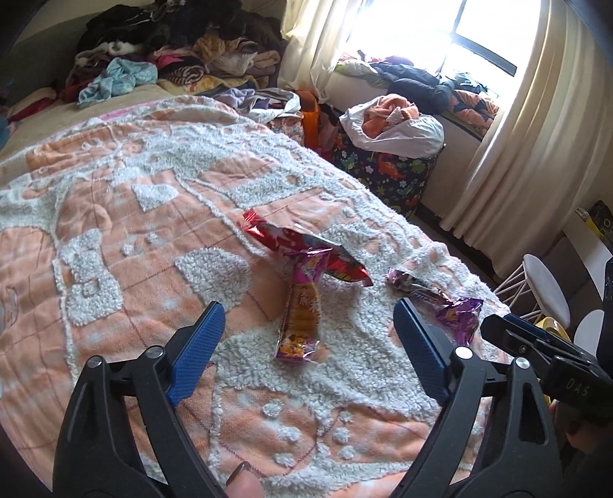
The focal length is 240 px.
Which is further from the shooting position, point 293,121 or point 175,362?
point 293,121

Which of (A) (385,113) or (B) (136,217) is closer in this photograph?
(B) (136,217)

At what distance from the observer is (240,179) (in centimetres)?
25.5

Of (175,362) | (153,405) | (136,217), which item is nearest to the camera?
(153,405)

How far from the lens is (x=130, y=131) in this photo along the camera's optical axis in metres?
0.30

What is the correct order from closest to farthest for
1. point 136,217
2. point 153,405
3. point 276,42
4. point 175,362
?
point 153,405 → point 175,362 → point 136,217 → point 276,42

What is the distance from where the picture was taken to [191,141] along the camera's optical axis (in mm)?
302

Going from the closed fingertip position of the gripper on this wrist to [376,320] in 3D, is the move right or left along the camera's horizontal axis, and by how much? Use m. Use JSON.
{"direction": "right", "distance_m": 0.056}

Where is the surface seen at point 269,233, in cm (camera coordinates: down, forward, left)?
(-0.7, 16.2, 2.5)

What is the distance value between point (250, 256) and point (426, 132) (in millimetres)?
985

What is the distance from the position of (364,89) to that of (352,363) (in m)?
1.58

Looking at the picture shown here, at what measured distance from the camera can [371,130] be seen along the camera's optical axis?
0.91 metres

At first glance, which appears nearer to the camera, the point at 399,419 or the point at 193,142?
the point at 399,419

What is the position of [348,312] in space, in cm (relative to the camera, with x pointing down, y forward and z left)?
(5.2, 17.3, -3.3)

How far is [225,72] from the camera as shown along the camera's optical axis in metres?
1.11

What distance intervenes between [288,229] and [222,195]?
9.9 cm

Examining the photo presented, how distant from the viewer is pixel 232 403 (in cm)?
10.1

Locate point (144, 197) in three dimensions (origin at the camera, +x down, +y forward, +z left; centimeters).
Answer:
(-4.7, 19.2, 16.0)

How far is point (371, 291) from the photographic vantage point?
192 millimetres

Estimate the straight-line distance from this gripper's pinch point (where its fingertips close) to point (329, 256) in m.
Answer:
0.05

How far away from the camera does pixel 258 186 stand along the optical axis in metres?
0.25

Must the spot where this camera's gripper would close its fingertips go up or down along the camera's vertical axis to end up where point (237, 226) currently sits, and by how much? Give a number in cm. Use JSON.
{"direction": "up", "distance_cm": 4.9}

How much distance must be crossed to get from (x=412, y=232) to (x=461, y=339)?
0.512 feet

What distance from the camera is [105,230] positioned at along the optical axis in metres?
0.15

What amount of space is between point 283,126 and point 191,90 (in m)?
0.61

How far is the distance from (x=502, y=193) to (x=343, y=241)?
1184mm

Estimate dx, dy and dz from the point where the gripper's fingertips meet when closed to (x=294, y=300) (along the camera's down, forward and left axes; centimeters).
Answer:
(0.3, 2.3, 0.7)
